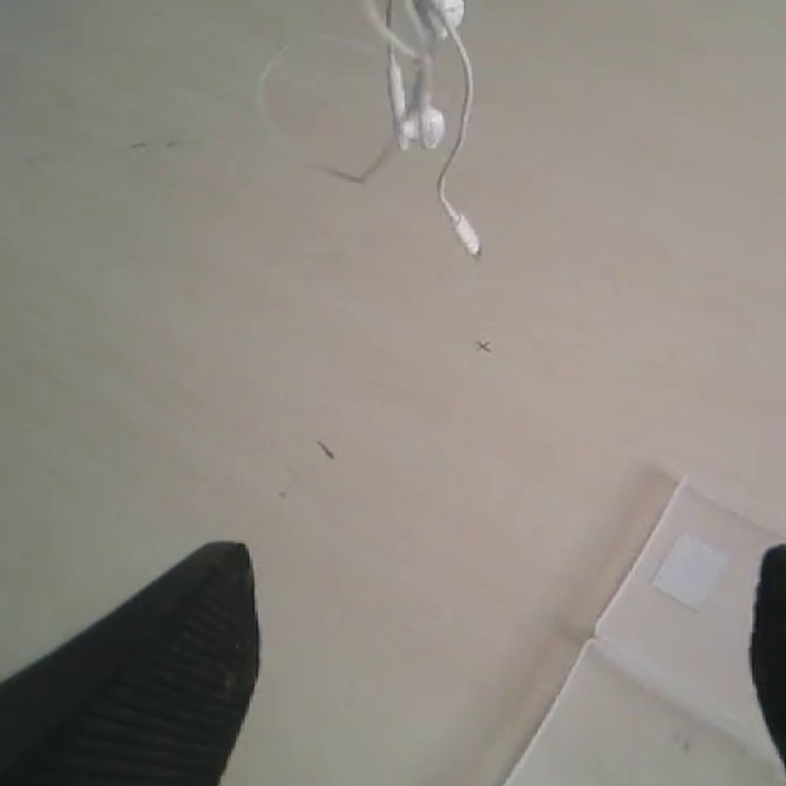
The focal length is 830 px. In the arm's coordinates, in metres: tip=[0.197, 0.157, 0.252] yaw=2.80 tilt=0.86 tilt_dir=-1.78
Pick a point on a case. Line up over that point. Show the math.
Case: at (641, 616)
Going straight down, the gripper lands at: (590, 754)
Gap right in the picture ≈ 0.027 m
Gap up in the picture ≈ 0.058 m
Picture right, in the arm's axes = (cos(yaw), sin(yaw)) = (cos(2.80), sin(2.80)) = (-0.942, 0.335)
Picture up, in the arm's axes = (-sin(yaw), cos(yaw)) = (-0.335, -0.942)
Move = gap right × picture right + gap up × picture up = 0.027 × (-0.942, 0.335) + 0.058 × (-0.335, -0.942) = (-0.045, -0.046) m
New position = tip + move = (0.197, 0.157) + (-0.045, -0.046) = (0.152, 0.111) m
Distance to move = √((-0.045)² + (-0.046)²) = 0.064 m
Lined up already (within 0.02 m)? 0.064 ≥ 0.02, so no
